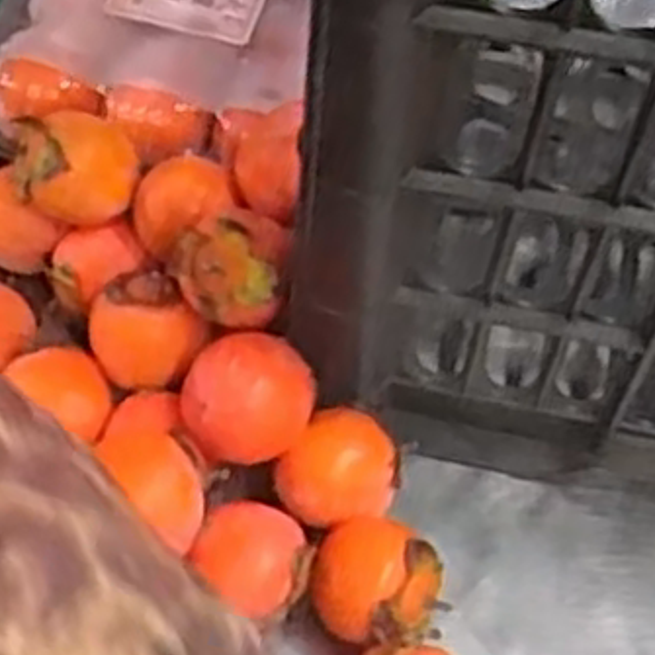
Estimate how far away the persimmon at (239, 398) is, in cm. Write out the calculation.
Opposite edges: (178, 400), (316, 400)
Physical span ≈ 4.5 cm
Span in pixels = 316 - 178 = 138 px
Focal length ≈ 1310 px
Distance = focal length × physical span / span in pixels = 1310 × 4.5 / 138 = 42.7 cm
